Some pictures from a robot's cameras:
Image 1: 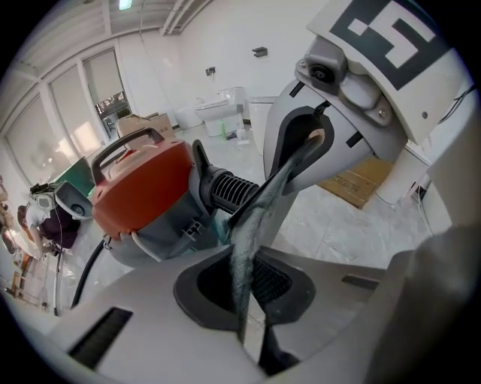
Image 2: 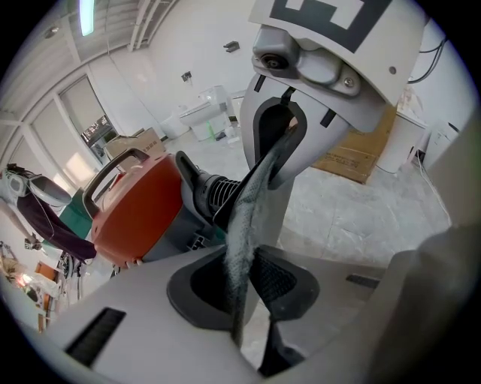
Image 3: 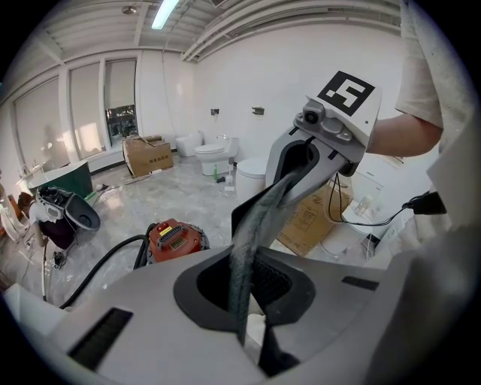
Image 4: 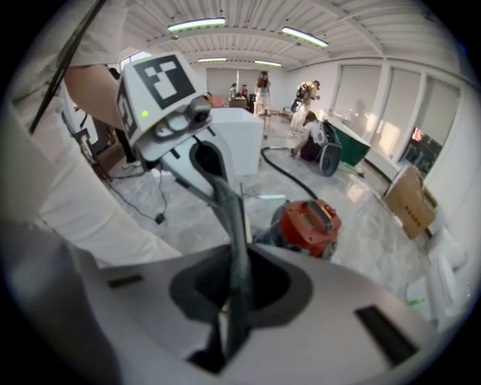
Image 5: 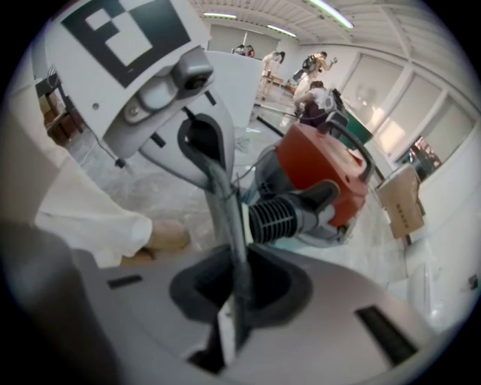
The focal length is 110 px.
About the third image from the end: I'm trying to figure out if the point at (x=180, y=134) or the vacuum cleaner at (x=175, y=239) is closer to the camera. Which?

the vacuum cleaner at (x=175, y=239)

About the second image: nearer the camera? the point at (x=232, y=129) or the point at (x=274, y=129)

the point at (x=274, y=129)

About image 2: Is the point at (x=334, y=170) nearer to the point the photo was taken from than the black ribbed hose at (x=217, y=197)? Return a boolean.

false

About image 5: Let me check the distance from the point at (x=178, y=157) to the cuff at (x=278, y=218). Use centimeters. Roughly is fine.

12cm

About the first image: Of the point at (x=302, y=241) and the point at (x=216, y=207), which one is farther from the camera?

the point at (x=302, y=241)

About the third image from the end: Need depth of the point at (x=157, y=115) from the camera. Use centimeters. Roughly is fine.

214cm

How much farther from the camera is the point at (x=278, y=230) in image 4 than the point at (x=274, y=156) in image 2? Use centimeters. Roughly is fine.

29cm

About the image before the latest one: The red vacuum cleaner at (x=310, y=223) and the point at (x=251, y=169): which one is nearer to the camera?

the red vacuum cleaner at (x=310, y=223)

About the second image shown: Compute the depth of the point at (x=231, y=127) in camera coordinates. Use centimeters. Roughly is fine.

130cm

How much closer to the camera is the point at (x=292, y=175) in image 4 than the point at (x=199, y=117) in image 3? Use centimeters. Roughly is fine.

131cm

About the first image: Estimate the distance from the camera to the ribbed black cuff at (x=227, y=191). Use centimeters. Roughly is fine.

13cm

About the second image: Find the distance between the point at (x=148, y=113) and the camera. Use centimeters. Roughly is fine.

193cm

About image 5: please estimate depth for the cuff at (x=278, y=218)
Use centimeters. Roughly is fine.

12cm

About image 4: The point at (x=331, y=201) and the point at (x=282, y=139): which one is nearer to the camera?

the point at (x=331, y=201)

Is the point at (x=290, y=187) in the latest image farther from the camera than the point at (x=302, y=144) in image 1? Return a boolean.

true

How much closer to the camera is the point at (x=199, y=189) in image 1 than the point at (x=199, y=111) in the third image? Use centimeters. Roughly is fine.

236cm

